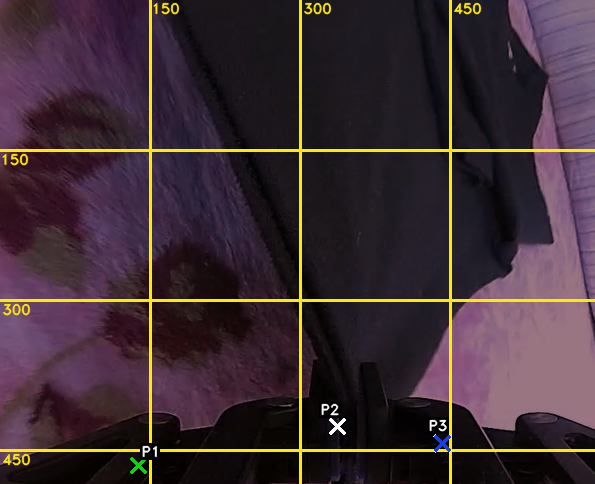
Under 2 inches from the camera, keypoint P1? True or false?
false
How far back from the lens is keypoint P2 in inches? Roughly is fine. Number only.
4
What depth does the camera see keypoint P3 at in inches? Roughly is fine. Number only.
3
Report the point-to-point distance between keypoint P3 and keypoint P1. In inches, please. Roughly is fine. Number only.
2
